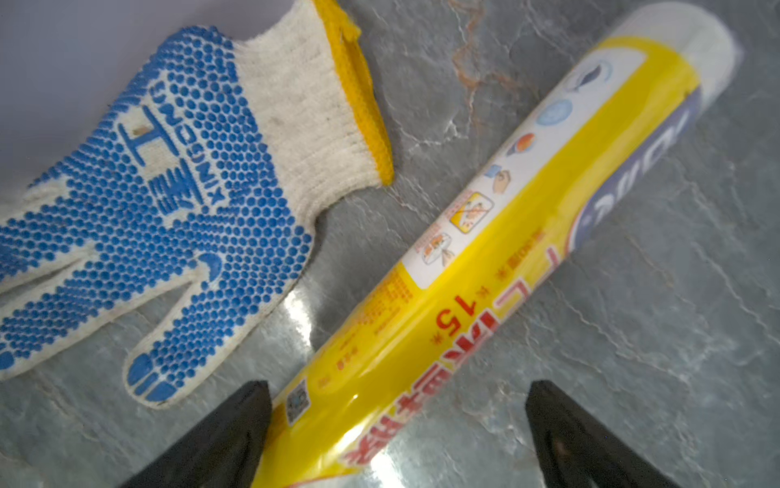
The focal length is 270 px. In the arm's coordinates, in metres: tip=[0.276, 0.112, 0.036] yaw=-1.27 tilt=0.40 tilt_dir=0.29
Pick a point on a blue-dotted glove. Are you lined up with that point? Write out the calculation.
Blue-dotted glove: pixel (239, 134)
Going straight down, the gripper lands at: (391, 395)
Offset right in the image ≈ -0.060 m
Offset up in the image ≈ 0.089 m
Image right, in the arm's axes = (cos(yaw), sin(yaw)) = (cos(-1.27), sin(-1.27)) = (0.296, -0.955)
Image up, in the arm's axes = (-sin(yaw), cos(yaw)) = (0.955, 0.296)
Move = offset right * image right + offset up * image up = -0.060 * (0.296, -0.955) + 0.089 * (0.955, 0.296) = (0.067, 0.084) m
Target = tip + move = (0.276, 0.112) + (0.067, 0.084) = (0.343, 0.196) m
Distance to move = sqrt(0.067^2 + 0.084^2) = 0.107 m
Lined up (within 0.02 m)? 0.107 >= 0.02, so no
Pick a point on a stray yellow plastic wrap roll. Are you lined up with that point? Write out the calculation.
Stray yellow plastic wrap roll: pixel (635, 94)
Going straight down, the gripper lands at: (391, 395)
Offset right in the image ≈ 0.069 m
Offset up in the image ≈ 0.091 m
Image right, in the arm's axes = (cos(yaw), sin(yaw)) = (cos(-1.27), sin(-1.27)) = (0.296, -0.955)
Image up, in the arm's axes = (-sin(yaw), cos(yaw)) = (0.955, 0.296)
Move = offset right * image right + offset up * image up = 0.069 * (0.296, -0.955) + 0.091 * (0.955, 0.296) = (0.107, -0.039) m
Target = tip + move = (0.276, 0.112) + (0.107, -0.039) = (0.383, 0.073) m
Distance to move = sqrt(0.107^2 + (-0.039)^2) = 0.114 m
Lined up (within 0.02 m)? 0.114 >= 0.02, so no
